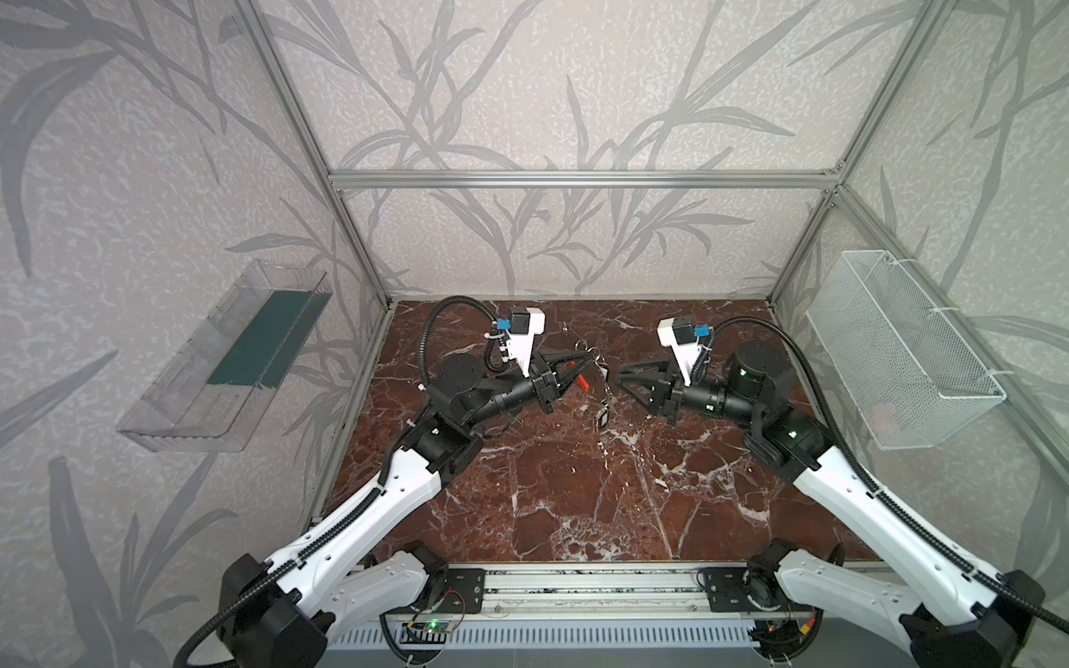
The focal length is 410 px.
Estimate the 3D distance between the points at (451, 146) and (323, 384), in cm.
63.9
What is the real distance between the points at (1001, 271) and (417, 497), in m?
0.925
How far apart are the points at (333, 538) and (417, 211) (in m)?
0.835
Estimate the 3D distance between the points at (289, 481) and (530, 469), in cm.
50.5
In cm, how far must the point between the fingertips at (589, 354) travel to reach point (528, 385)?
10.7
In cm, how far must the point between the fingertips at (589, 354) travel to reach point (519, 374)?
11.3
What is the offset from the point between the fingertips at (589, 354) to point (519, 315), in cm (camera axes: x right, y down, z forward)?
-9.9, -5.6, -6.9
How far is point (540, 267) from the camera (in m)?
1.202
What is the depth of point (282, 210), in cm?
84.7
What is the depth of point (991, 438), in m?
0.654
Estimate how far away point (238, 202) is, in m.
0.728
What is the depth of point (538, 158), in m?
0.957
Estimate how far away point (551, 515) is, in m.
0.843
